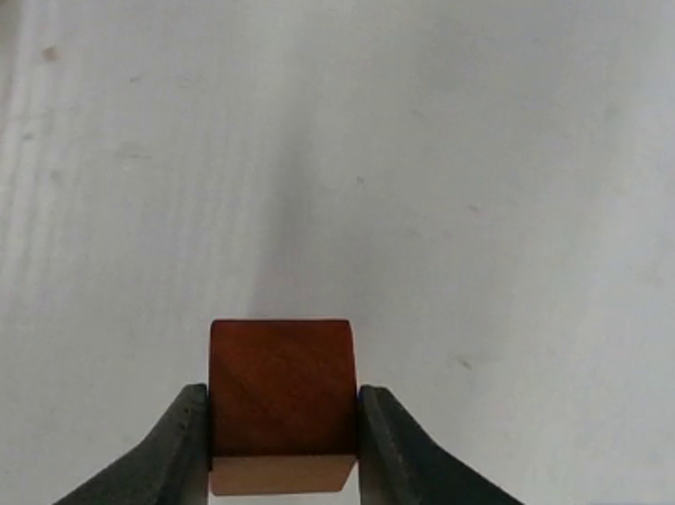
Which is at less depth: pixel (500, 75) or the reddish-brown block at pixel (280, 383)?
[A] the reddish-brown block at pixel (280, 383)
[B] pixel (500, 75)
A
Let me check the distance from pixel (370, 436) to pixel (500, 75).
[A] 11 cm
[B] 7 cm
A
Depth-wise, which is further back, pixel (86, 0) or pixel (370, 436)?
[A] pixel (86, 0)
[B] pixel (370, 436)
A
